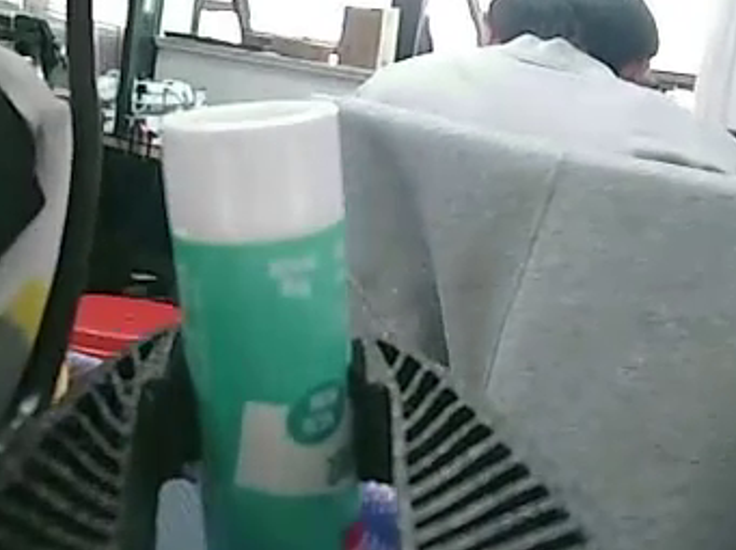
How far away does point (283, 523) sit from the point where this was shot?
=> 0.128 meters
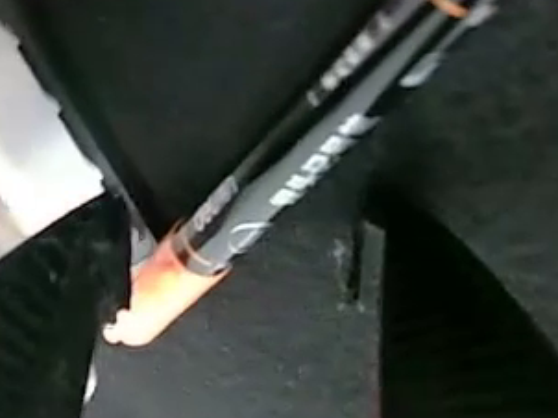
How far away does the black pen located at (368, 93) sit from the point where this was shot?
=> 0.109 meters
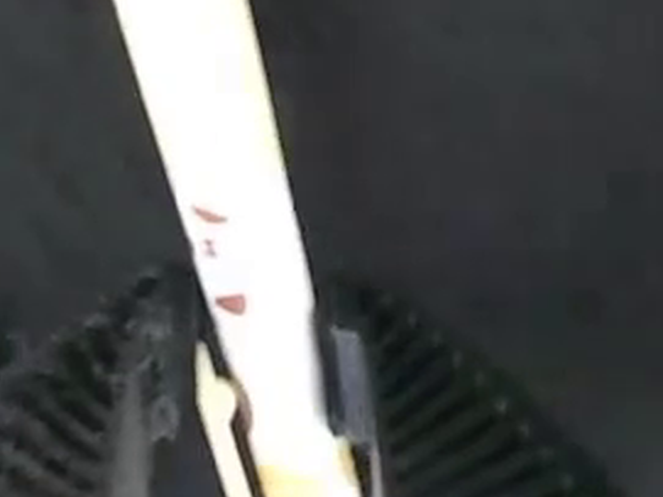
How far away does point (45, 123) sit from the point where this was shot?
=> 0.136 meters
